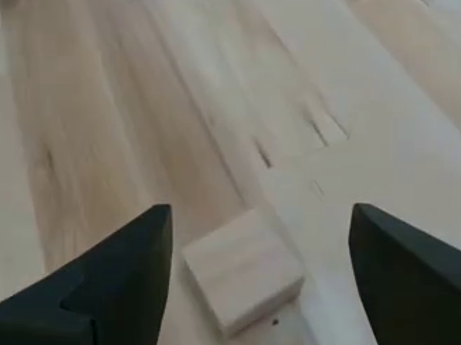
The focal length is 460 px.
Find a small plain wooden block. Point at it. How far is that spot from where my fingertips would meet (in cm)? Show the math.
Where the fingertips would meet: pixel (264, 224), depth ≈ 10.9 cm
Small plain wooden block: pixel (243, 270), depth ≈ 14.8 cm
Forward = object depth − fingertip depth = 14.8 − 10.9 = 3.9 cm
Right of the fingertips ≈ -0.3 cm
Down from the fingertips ≈ 2.2 cm
Total distance = √(forward² + right² + down²) = √(3.9² + (-0.3)² + 2.2²) = 4.5 cm
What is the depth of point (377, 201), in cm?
17.7
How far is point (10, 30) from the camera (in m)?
0.243
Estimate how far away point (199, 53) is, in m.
0.227
